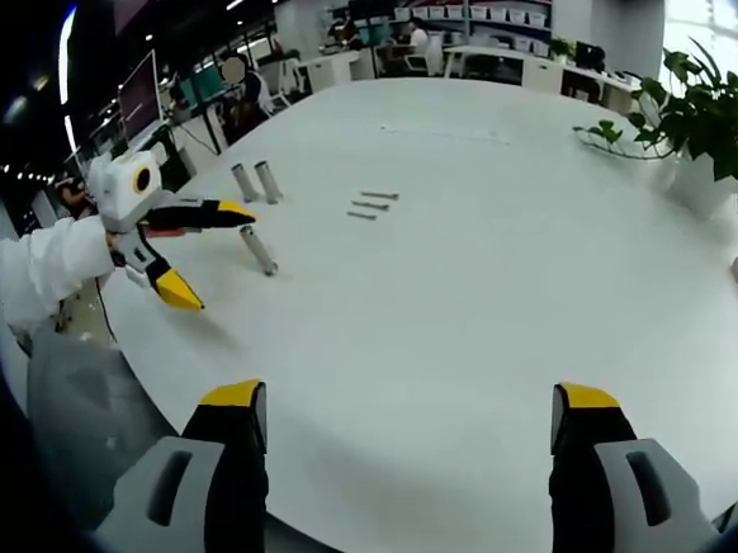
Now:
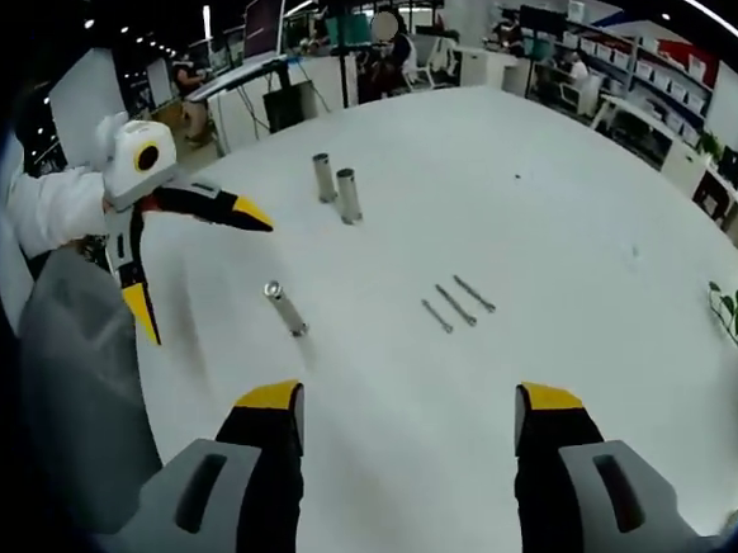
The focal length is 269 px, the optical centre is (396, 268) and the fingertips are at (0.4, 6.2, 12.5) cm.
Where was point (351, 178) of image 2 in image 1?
[266, 166]
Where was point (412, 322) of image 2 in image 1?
[344, 228]
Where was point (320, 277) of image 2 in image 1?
[270, 237]
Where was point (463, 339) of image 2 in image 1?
[385, 222]
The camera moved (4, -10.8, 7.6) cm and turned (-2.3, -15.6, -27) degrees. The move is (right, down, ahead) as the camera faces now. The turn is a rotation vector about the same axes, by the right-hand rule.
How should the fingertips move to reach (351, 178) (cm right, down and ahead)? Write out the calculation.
Same point in image 1: (266, 166)
Lens distortion: too large to triangulate
Depth: about 26.6 cm
Right of the camera: about -4.6 cm
Down from the camera: about -9.3 cm
From the fingertips = (right, down, depth) - fingertips = (-4.6, -9.3, 26.6) - (0.4, 6.2, 12.5) = (-5.0, -15.5, 14.1) cm
Would the fingertips close on that exact spot? no
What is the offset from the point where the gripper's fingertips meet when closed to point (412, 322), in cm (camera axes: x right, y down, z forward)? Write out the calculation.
Same point in image 1: (344, 228)
Lens distortion: small
With the camera's turn undone = (344, 228) rotated by (2.3, 15.6, 27) degrees = (442, 215)
Disparity in y = 215 - 322 = -107 px
Pixels from centre = 215 - 268 = -53 px
Depth = (focal length * move down - pixels from centre * move ahead) / disparity = (269 * (-10.8) - (-53) * 7.6) / (-107) = (-2905.2 - (-402.8)) / (-107) = -2502.4 / (-107) = 23.4 cm
Right of the camera = (x - centre x) * depth / focal length = (412 - 396) * 23.4 / 269 = 1.4 cm
Down from the camera = (y - centre y) * depth / focal length = (322 - 268) * 23.4 / 269 = 4.7 cm
From the fingertips = (right, down, depth) - fingertips = (1.4, 4.7, 23.4) - (0.4, 6.2, 12.5) = (1.0, -1.5, 10.9) cm
Would the fingertips close on that exact spot? no
